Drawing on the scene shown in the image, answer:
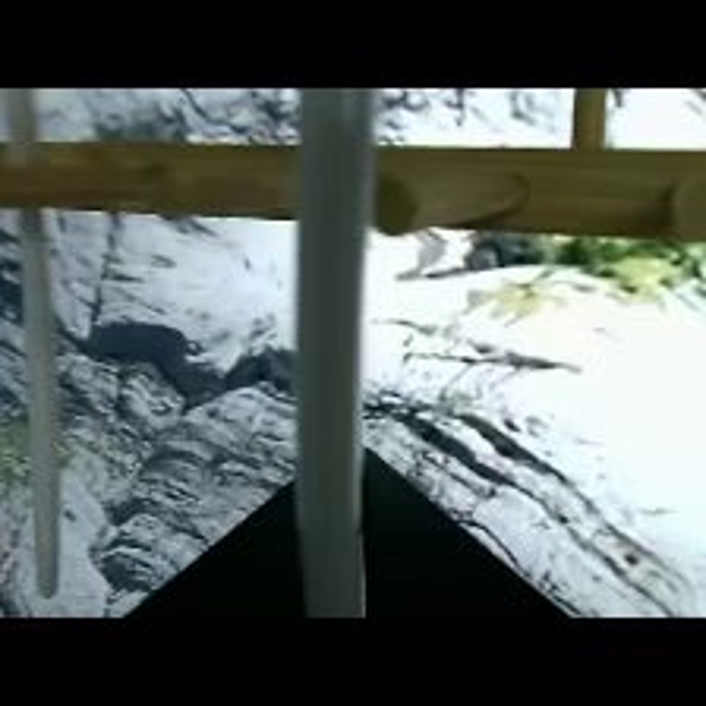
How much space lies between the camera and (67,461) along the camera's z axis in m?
0.294

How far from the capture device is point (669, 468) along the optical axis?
206mm

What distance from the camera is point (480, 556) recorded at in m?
0.120

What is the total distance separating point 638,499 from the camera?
210 mm

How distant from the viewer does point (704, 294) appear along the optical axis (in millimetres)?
194

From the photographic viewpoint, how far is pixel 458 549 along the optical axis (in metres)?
0.121

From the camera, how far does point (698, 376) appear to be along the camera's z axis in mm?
199

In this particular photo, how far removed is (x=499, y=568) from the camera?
4.59 inches

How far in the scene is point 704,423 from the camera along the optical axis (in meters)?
0.201
